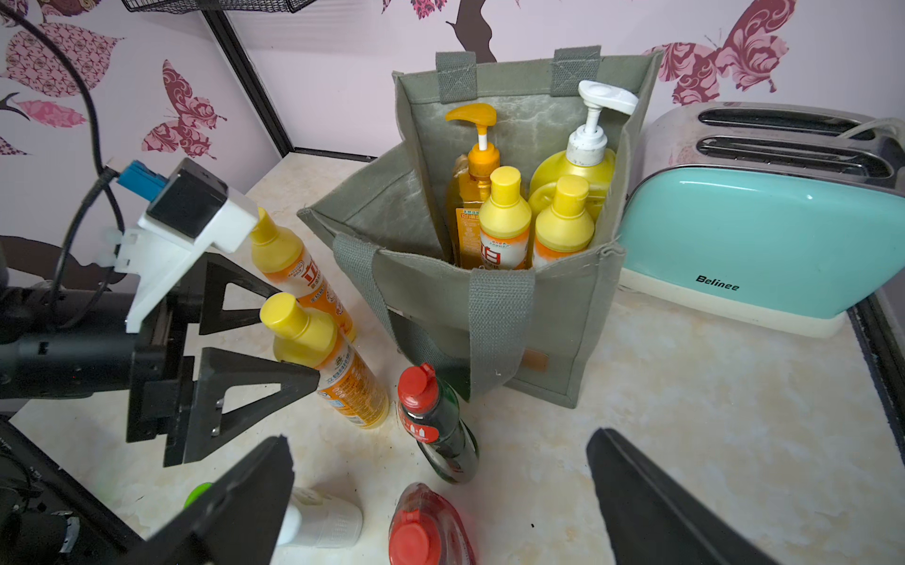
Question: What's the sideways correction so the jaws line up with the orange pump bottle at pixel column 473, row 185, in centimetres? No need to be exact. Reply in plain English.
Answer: The left/right displacement of the orange pump bottle at pixel column 473, row 185 relative to the tool tip is 3 cm to the right.

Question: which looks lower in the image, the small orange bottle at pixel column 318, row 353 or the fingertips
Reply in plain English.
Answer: In the image, the fingertips appear lower than the small orange bottle at pixel column 318, row 353.

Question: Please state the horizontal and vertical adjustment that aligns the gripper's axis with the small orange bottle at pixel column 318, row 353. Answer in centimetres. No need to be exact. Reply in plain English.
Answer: The alignment correction needed for the small orange bottle at pixel column 318, row 353 in the gripper's own frame is 11 cm to the left and 9 cm down.

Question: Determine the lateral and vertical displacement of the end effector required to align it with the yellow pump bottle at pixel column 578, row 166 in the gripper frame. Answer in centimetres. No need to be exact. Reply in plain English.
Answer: To center the yellow pump bottle at pixel column 578, row 166 on the tool axis, the gripper moves 14 cm to the right and 3 cm up.

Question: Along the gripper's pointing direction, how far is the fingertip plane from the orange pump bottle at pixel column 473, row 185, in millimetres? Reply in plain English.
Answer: The fingertips would come level with the orange pump bottle at pixel column 473, row 185 after a forward move of 315 mm.

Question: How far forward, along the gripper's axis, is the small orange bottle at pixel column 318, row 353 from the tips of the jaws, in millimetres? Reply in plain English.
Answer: The forward offset of the small orange bottle at pixel column 318, row 353 from the gripper's fingertips along the approach axis is 146 mm.

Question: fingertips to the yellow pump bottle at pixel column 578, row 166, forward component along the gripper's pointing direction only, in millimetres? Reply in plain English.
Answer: Along the tool axis, the yellow pump bottle at pixel column 578, row 166 sits beyond the tool tip by 271 mm.

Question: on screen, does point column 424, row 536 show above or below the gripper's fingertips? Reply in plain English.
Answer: In the 2D image, point column 424, row 536 is below the gripper's fingertips.

